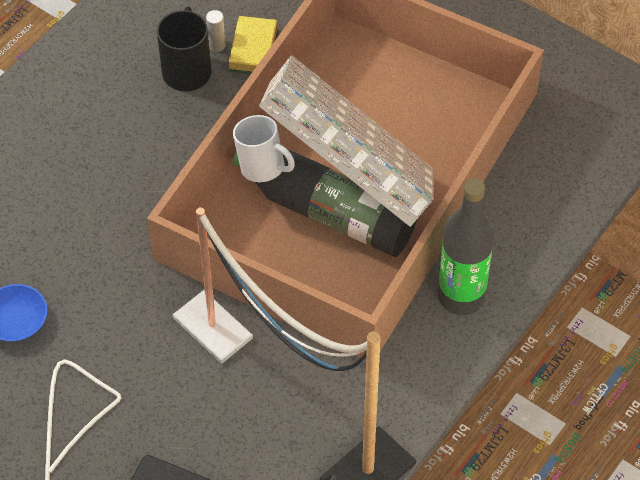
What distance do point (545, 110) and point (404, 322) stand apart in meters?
0.486

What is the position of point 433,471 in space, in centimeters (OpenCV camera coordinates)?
(21.3, 43.4, 334.6)

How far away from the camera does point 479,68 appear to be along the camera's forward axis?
3.057 m

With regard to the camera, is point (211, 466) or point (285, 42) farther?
point (285, 42)

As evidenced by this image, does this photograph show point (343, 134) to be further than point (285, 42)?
No

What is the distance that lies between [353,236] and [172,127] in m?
0.393

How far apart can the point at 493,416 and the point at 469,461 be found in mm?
107

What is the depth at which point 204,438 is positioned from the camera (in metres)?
2.699

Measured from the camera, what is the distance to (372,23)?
10.209 ft

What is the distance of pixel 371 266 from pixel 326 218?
10.6cm

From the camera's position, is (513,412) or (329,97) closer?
(329,97)

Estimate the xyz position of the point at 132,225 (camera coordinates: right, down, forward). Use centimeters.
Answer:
(-30.6, -2.4, 291.0)

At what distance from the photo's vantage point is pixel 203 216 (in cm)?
252.7

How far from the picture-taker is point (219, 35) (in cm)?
307.1

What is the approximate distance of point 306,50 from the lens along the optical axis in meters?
3.092

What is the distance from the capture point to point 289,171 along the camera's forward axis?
281.3cm

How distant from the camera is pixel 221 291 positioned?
2.839m

